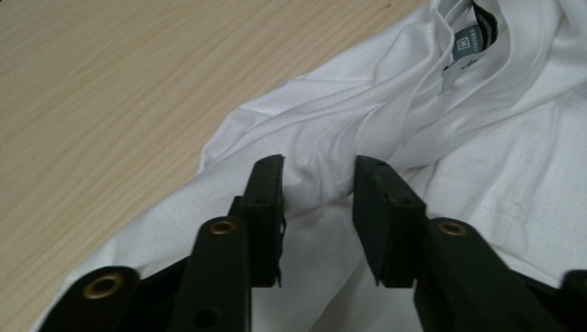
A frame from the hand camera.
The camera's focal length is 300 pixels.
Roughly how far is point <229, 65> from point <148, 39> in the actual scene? 78 mm
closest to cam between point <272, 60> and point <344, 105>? Point <344, 105>
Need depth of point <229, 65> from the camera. 192 mm
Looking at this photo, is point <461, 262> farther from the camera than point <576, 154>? No
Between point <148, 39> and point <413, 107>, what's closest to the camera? Point <413, 107>
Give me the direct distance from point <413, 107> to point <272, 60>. 105 mm
